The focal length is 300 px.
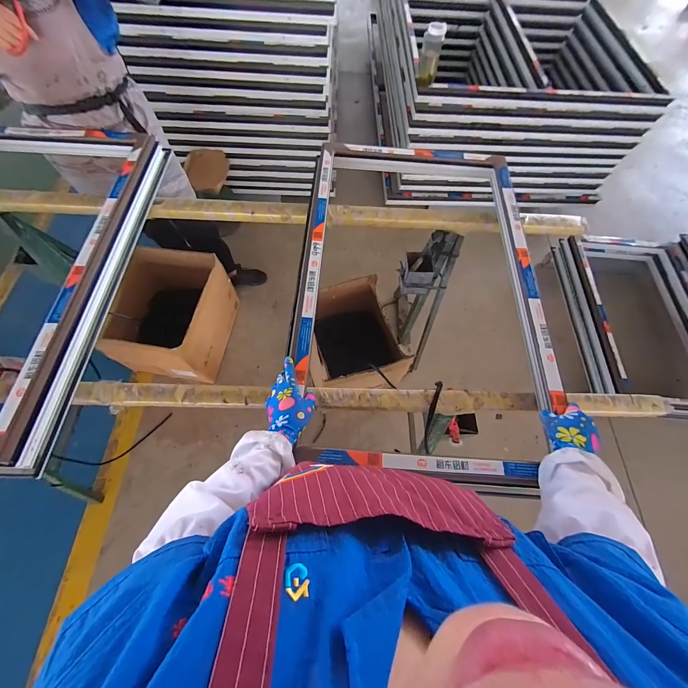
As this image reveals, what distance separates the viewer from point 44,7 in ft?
2.480

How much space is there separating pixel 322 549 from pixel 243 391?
0.507 meters

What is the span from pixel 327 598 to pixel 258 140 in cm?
215.3

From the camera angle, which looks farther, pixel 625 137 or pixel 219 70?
pixel 625 137

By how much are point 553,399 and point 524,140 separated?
1.875 meters

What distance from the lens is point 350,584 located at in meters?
0.205

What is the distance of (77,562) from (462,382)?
1.949 meters

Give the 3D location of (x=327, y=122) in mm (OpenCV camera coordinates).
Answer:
(-87, -1193, 1641)

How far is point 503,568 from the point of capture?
0.760 feet

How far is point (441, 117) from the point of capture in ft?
5.587

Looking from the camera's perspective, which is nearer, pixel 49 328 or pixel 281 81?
pixel 49 328

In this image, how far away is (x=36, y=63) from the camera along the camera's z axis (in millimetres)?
812

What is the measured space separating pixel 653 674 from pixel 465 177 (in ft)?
7.362

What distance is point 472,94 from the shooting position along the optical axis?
1.588 meters

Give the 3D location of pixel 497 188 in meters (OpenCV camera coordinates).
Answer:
(0.470, -0.475, 0.932)

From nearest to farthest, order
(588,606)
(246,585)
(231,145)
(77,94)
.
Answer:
(246,585)
(588,606)
(77,94)
(231,145)

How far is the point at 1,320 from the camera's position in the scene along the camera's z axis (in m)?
1.693

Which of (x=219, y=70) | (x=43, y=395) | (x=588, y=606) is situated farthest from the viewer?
(x=219, y=70)

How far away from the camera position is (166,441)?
144.4 centimetres

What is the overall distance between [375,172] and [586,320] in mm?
1594

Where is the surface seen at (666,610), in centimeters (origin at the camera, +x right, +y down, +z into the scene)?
(23.5, 19.4, 22.2)

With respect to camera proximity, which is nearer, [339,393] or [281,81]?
[339,393]

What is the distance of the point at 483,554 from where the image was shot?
243mm
